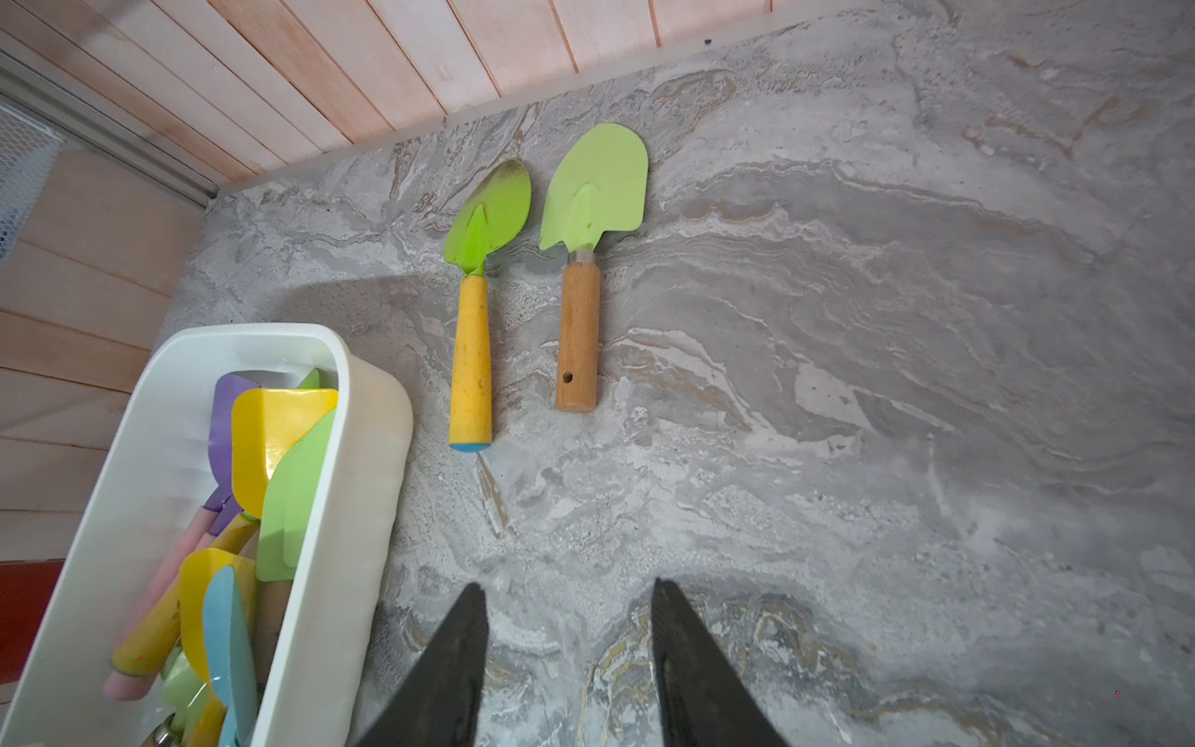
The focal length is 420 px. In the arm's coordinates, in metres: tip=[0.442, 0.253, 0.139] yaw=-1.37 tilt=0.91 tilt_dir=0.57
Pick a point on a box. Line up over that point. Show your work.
Box: at (335, 518)
Spot straight below the gripper: (683, 572)
Gap right in the image ≈ -0.160 m
Gap up in the image ≈ 0.022 m
Image right, in the arm's axes = (cos(yaw), sin(yaw)) = (cos(-1.37), sin(-1.37)) = (0.199, -0.980)
Image up, in the arm's axes = (-sin(yaw), cos(yaw)) = (0.980, 0.199)
Move = gap right × image right + gap up × image up = -0.160 × (0.199, -0.980) + 0.022 × (0.980, 0.199) = (-0.010, 0.161) m
Target = tip + move = (0.442, 0.253) + (-0.010, 0.161) = (0.432, 0.414) m
Distance to move = √((-0.010)² + 0.161²) = 0.161 m
Already lined up (within 0.02 m)? 0.161 ≥ 0.02, so no
